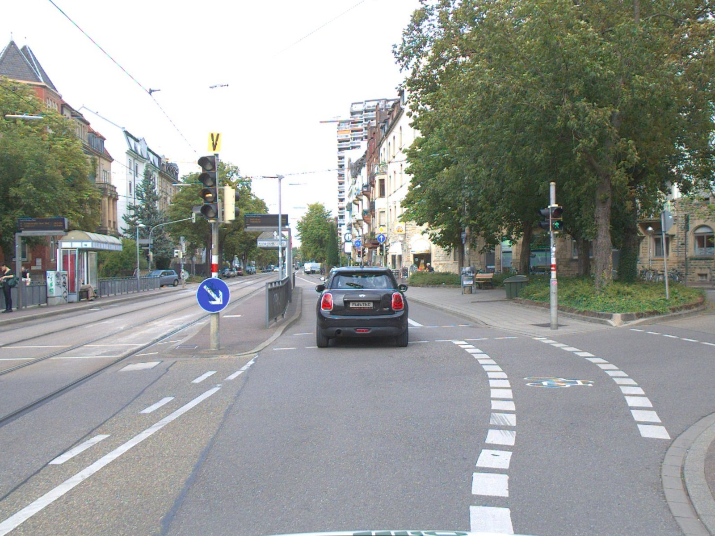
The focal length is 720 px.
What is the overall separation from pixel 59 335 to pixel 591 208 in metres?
15.5

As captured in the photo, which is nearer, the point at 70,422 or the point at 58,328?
the point at 70,422

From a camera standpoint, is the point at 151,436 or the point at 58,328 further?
the point at 58,328

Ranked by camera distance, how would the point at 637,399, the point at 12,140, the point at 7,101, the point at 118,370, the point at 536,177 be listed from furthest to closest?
1. the point at 7,101
2. the point at 12,140
3. the point at 536,177
4. the point at 118,370
5. the point at 637,399

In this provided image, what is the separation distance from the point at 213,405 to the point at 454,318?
14666mm

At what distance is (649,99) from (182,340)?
521 inches

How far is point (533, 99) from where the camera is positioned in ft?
61.7

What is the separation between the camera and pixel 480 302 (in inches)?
1063

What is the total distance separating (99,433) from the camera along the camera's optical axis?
21.8 feet

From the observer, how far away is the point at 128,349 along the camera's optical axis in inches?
553

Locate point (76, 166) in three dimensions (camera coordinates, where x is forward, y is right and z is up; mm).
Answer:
(58529, -22651, 7779)

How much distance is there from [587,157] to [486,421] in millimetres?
16073

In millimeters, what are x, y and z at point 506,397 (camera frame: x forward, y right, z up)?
(8310, 1727, -1423)

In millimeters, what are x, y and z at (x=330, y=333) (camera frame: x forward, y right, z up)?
(12463, -460, -1085)

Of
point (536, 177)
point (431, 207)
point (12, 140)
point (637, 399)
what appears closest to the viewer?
point (637, 399)

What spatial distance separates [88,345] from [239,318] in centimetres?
513

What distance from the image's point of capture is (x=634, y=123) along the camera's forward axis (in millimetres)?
21581

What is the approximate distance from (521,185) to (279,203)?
8.46 meters

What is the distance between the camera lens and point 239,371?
10.4 meters

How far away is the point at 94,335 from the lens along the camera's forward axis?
17.3 metres

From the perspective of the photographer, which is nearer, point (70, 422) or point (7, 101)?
point (70, 422)

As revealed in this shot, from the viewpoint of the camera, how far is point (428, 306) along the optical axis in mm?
27735

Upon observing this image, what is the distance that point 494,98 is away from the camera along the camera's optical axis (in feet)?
62.0
